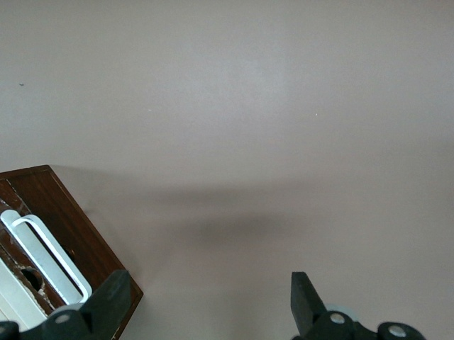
The along-axis distance from the fingertips to the white handle at [46, 255] works out to 26.2 cm.
The arm's lateral step to align the jaws with the white handle at [46, 255] is 28.1 cm to the left.
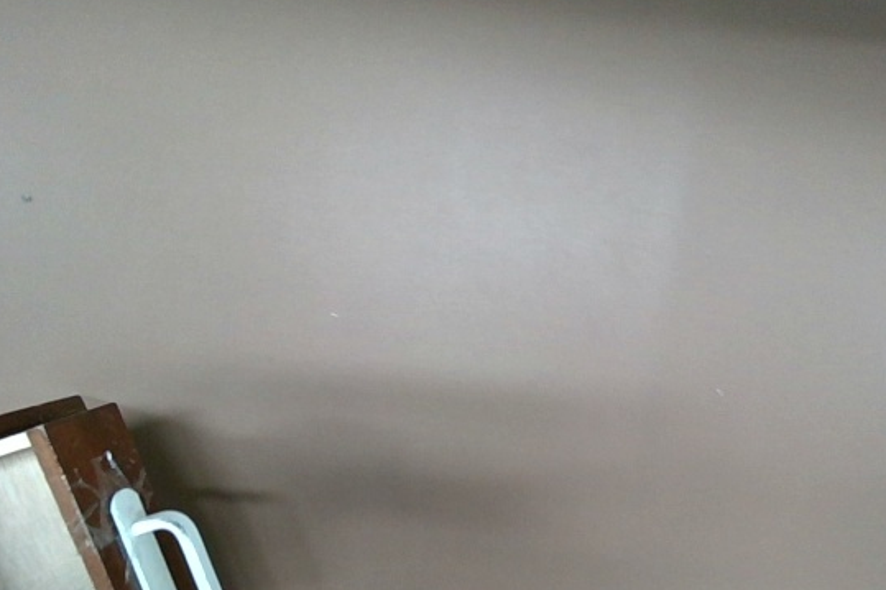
The along-axis distance from the fingertips to the drawer at [17, 585] works out to 23.8 cm.
The arm's lateral step to align the jaws with the handle at [204, 566] is 16.8 cm to the left.
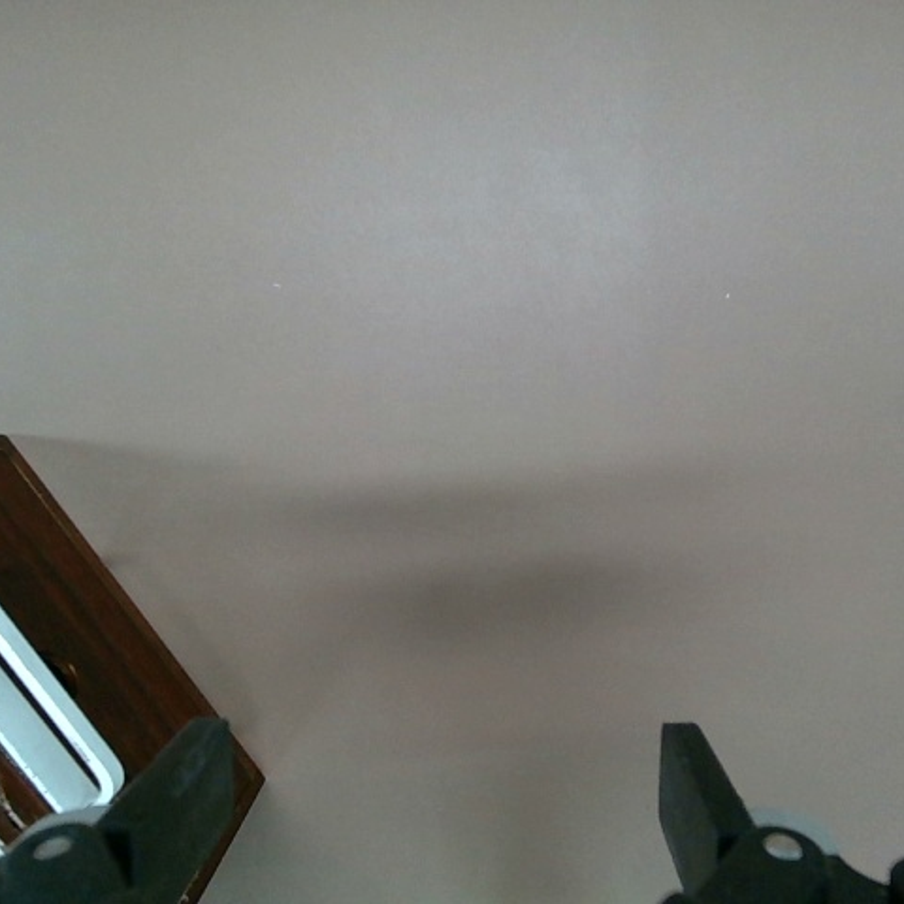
The along-axis distance from the fingertips to the white handle works out to 25.4 cm.
The arm's lateral step to align the jaws with the white handle is 28.2 cm to the left.
